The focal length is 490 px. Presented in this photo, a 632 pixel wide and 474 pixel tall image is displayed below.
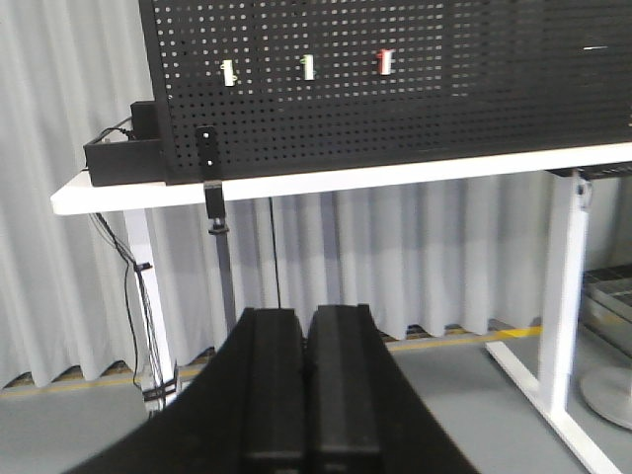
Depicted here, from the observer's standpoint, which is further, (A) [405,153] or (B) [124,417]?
(B) [124,417]

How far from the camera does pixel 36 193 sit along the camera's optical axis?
4.918 ft

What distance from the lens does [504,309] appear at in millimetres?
1847

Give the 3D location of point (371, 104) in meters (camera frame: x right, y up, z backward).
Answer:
(0.113, 0.188, -0.819)

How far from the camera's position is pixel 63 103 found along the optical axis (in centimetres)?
146.3

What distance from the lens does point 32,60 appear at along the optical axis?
4.568ft

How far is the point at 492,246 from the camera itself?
172.9cm

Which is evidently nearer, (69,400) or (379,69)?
(379,69)

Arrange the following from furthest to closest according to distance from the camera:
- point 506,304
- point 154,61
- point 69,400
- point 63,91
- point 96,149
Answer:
point 506,304 → point 69,400 → point 63,91 → point 96,149 → point 154,61

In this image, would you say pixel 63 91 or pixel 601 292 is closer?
pixel 63 91

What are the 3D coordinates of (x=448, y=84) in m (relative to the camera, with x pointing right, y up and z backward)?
(0.244, 0.223, -0.828)

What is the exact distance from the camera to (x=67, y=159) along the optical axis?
1.502 metres

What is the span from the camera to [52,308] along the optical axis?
64.43 inches

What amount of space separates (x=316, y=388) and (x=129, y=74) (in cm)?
149.9

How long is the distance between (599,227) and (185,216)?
1.594 metres

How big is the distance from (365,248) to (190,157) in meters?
0.983

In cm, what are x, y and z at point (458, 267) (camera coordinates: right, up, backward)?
(55.5, -18.5, -175.8)

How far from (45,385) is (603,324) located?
76.22 inches

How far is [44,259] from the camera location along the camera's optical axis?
1.590 metres

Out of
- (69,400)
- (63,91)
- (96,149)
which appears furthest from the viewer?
(69,400)

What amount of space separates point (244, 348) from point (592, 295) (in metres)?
1.974

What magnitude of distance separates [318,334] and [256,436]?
0.030 metres

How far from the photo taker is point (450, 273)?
1.756 meters
